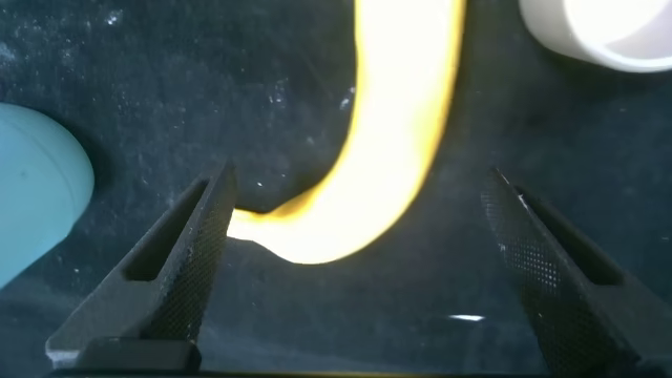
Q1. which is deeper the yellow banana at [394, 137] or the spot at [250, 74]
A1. Between the yellow banana at [394, 137] and the spot at [250, 74], the object deeper in the scene is the spot at [250, 74].

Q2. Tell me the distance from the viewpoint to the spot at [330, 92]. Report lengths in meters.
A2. The estimated depth of the spot at [330, 92] from the camera is 0.139 meters.

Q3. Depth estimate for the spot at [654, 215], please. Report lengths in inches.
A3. The z-distance from the camera to the spot at [654, 215] is 6.3 inches.

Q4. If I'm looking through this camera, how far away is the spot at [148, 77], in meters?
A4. The distance from the camera to the spot at [148, 77] is 0.142 meters.

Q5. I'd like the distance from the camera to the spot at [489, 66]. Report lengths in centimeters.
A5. Seen from the camera, the spot at [489, 66] lies at a depth of 13.0 centimeters.

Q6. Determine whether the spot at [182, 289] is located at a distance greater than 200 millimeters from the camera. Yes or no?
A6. No.

